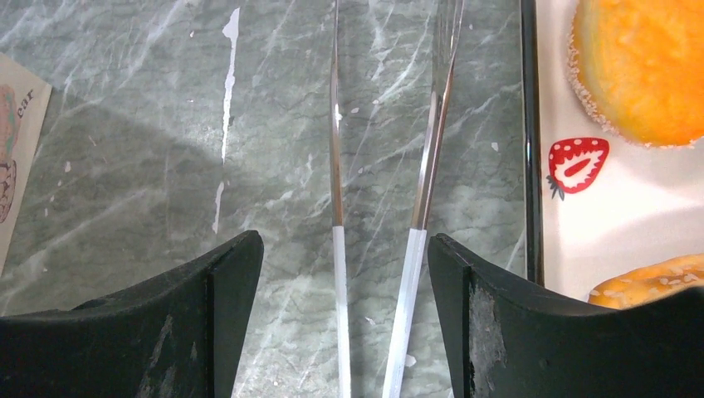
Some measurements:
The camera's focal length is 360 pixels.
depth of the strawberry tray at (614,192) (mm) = 198
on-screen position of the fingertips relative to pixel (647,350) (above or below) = above
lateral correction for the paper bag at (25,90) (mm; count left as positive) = +186
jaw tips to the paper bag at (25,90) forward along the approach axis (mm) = 96
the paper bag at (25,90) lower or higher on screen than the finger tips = higher
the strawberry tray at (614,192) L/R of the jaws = right
